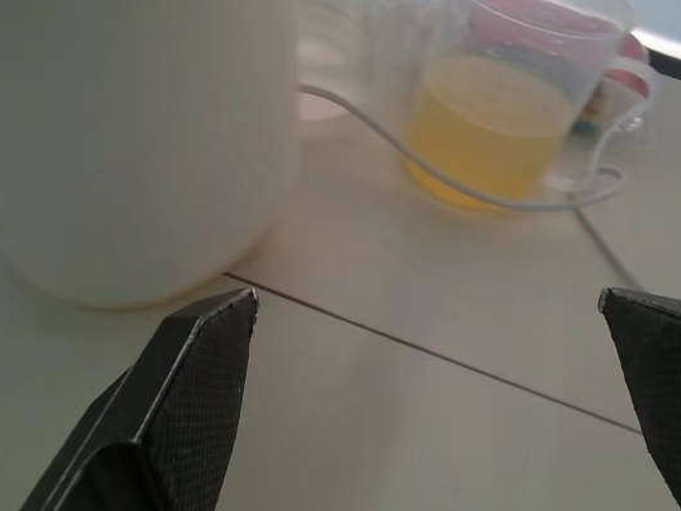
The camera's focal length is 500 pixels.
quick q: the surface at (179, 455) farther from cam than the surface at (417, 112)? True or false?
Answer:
False
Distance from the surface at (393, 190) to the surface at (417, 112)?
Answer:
0.044 m
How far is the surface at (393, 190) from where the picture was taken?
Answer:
0.286 m
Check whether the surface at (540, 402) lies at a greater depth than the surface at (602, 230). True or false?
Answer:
False
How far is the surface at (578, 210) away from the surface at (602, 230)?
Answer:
0.018 m
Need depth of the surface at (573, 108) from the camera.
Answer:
0.251 m
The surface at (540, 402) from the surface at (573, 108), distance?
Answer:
0.145 m
